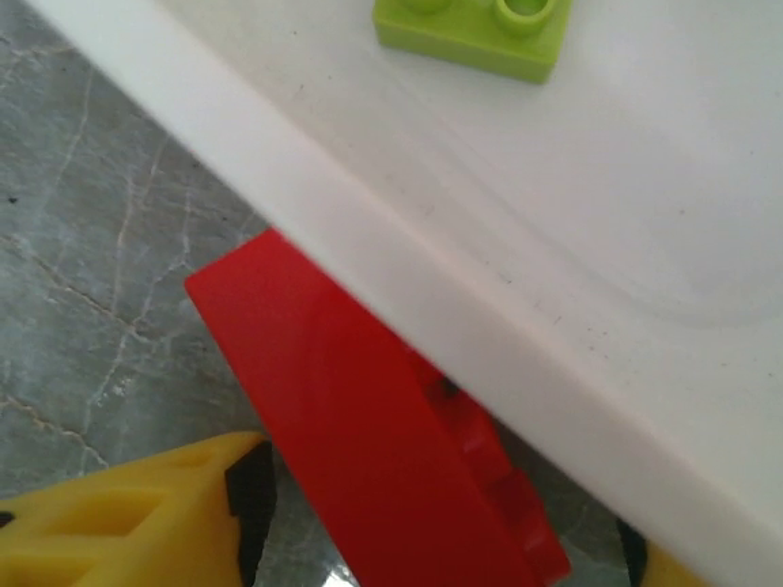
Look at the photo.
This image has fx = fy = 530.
Where in the image do you see a red brick, and how far from the camera (in centimeters)? (Use "can't see it" if it's out of view.) (369, 425), 6.6 cm
